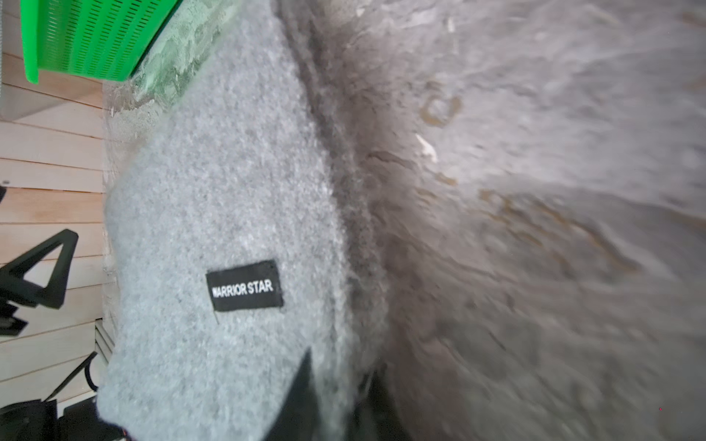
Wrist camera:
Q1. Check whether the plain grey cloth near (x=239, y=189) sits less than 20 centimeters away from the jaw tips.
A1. Yes

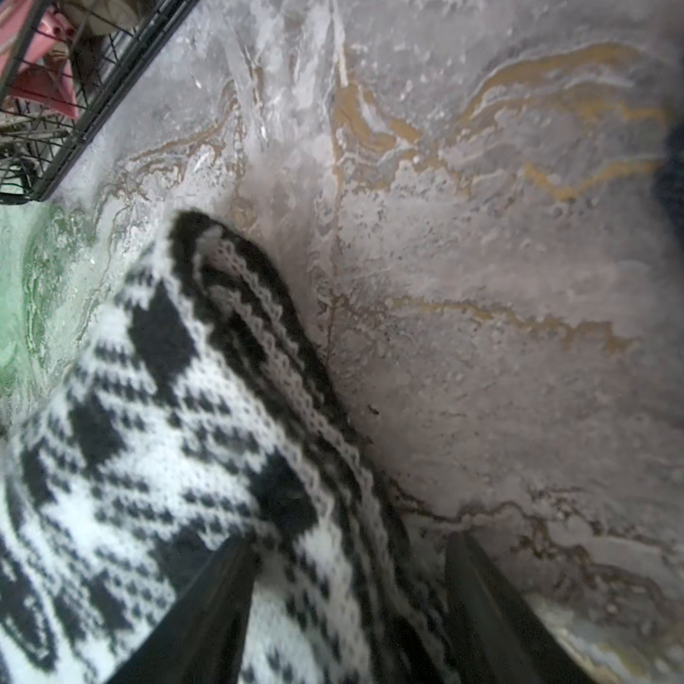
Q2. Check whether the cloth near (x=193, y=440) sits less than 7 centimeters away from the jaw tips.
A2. Yes

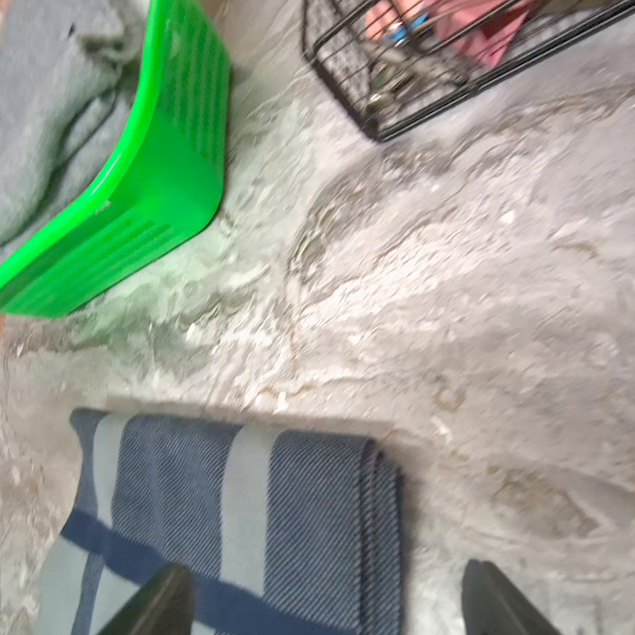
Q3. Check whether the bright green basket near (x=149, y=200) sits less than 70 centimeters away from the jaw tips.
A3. Yes

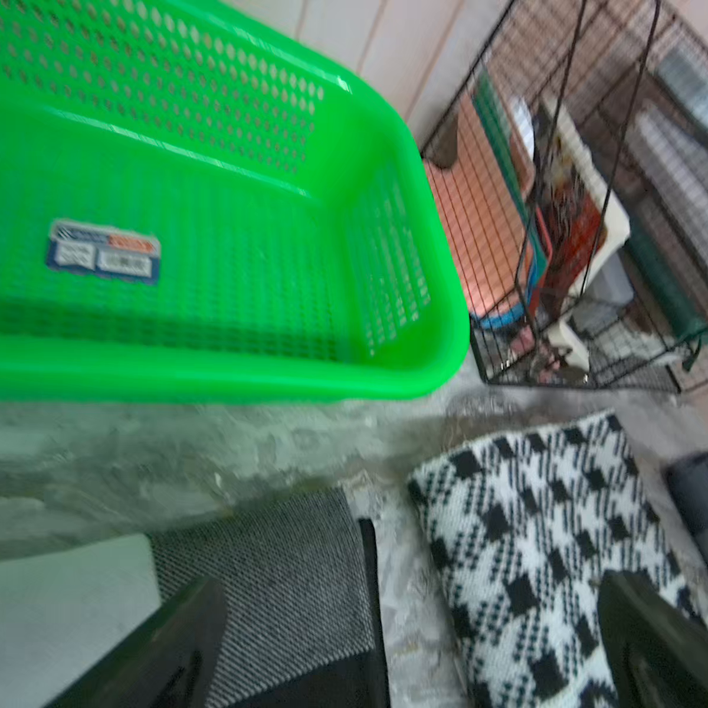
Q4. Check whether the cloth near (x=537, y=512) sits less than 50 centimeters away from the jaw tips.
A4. Yes

